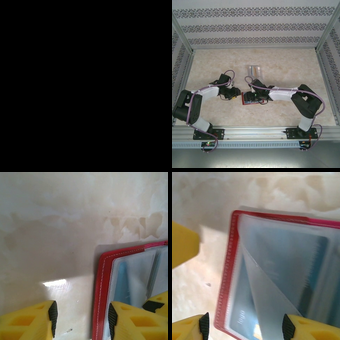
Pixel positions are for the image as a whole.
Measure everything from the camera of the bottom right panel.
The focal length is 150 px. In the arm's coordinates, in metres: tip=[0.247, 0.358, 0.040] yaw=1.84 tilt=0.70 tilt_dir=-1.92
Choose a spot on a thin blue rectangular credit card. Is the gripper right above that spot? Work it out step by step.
Thin blue rectangular credit card: pixel (286, 260)
Spot straight below the gripper: (260, 312)
Offset right in the picture ≈ 0.018 m
Offset up in the picture ≈ 0.038 m
Picture right, in the arm's axes = (cos(yaw), sin(yaw)) = (cos(1.84), sin(1.84)) = (-0.266, 0.964)
Picture up, in the arm's axes = (-sin(yaw), cos(yaw)) = (-0.964, -0.266)
Move = offset right × picture right + offset up × picture up = 0.018 × (-0.266, 0.964) + 0.038 × (-0.964, -0.266) = (-0.041, 0.007) m
Goal = tip + move = (0.247, 0.358) + (-0.041, 0.007) = (0.206, 0.365) m
Length of the move = √((-0.041)² + 0.007²) = 0.042 m
Lined up (within 0.02 m)? 0.042 ≥ 0.02, so no
